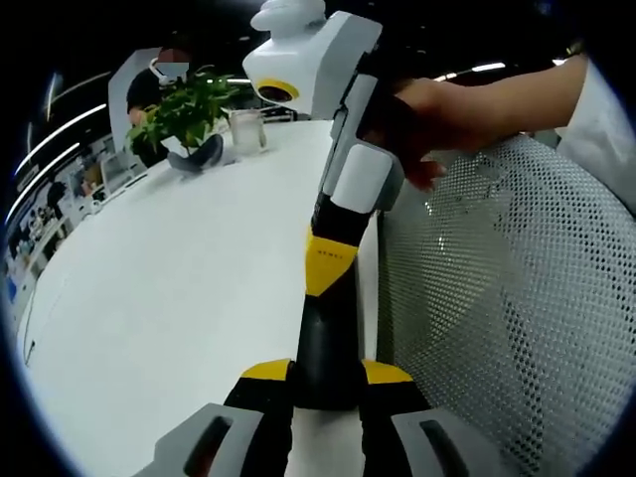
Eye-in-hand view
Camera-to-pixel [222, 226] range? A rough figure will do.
10 in
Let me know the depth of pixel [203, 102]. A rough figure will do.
15 in
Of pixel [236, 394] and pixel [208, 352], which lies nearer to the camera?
Pixel [236, 394]
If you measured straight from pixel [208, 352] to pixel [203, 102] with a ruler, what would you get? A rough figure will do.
24 in
